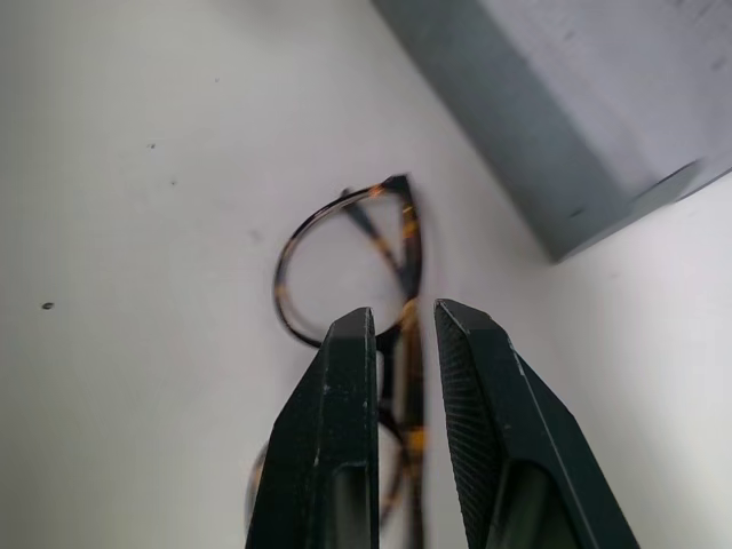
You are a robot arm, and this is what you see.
Operator: I need to know if point <446, 368> is closer than 46 mm to the camera. Write 1 for yes and 0 for no.
Robot: 0
Operator: Point <492, 475> or point <402, 518>, which one's closer?
Robot: point <492, 475>
Operator: Relative to point <446, 344>, how far back does point <324, 183> sit? No need to be exact.
Robot: 59 mm
Operator: Tell me how far into the scene point <555, 244> sits, measured from the camera. No need to be exact.
Robot: 148 mm
